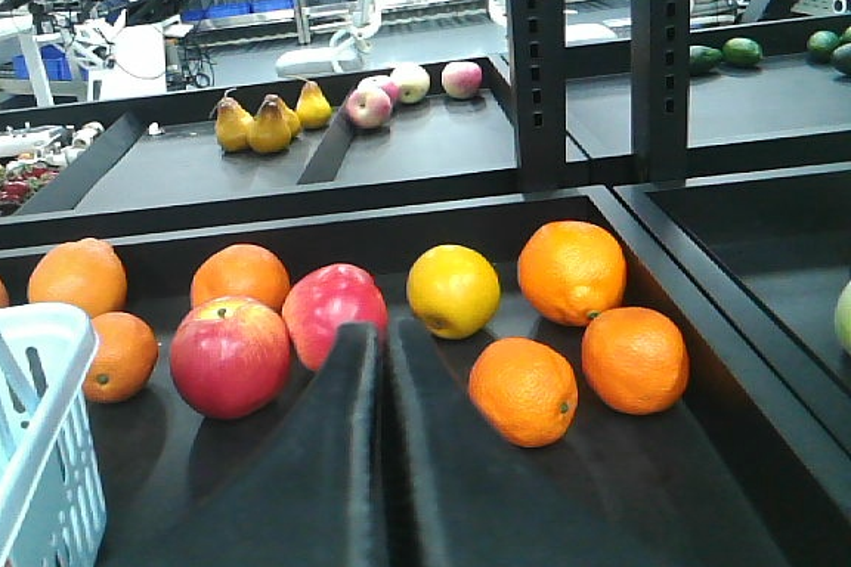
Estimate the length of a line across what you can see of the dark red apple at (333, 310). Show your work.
Real size: about 8.0 cm
Edge pixels: (288, 332), (378, 290)
Apparent size = sqrt((378 - 288)^2 + (332 - 290)^2) = 99 px
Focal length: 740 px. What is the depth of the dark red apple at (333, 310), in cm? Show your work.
Distance from the camera = focal length * real size / apparent size = 740 * 8.0 / 99 = 59.8 cm
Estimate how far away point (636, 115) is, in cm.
80.3
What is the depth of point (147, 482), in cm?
52.8
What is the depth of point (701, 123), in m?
1.135
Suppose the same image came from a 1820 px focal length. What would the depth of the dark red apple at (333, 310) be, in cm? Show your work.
Distance from the camera = focal length * real size / apparent size = 1820 * 8.0 / 99 = 147.1 cm
